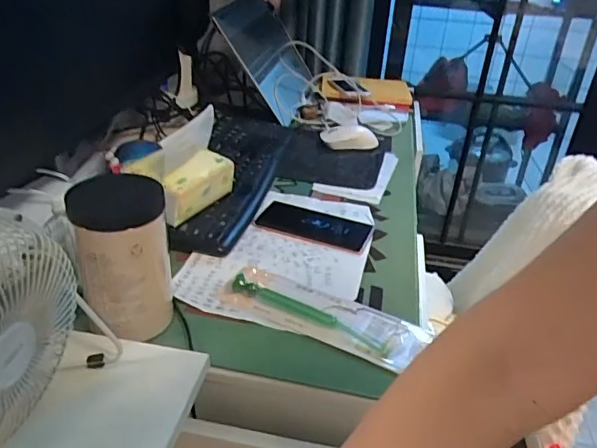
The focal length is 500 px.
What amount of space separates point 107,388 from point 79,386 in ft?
0.08

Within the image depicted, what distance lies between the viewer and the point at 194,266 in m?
0.60

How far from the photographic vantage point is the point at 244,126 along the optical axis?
37.72 inches

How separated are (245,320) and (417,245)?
0.32m

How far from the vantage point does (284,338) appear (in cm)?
51.1

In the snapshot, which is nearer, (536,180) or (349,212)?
(349,212)

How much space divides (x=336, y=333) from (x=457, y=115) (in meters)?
1.42

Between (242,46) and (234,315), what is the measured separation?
68.7 cm

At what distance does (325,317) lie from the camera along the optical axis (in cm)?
52.3

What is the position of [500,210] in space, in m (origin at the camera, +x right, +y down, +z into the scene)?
(0.796, -0.053, 1.969)

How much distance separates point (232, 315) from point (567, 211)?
18.38 inches

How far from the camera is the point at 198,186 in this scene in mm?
631

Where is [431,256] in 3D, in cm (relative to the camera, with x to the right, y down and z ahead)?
(49.8, 12.3, 187.4)

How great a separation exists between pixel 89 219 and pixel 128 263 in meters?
0.05

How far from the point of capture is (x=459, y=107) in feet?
5.50

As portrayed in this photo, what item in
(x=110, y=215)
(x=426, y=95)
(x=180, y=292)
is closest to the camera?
(x=110, y=215)

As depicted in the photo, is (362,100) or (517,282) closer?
(517,282)

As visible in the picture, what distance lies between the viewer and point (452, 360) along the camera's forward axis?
27.5 centimetres

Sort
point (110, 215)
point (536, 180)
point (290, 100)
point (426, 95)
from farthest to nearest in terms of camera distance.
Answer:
point (536, 180), point (426, 95), point (290, 100), point (110, 215)

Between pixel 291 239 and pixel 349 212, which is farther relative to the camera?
pixel 349 212

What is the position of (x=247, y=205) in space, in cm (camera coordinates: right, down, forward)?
(-7.5, -2.7, 72.9)

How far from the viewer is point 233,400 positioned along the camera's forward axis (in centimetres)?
46.5

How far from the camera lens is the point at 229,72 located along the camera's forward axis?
1.15 meters
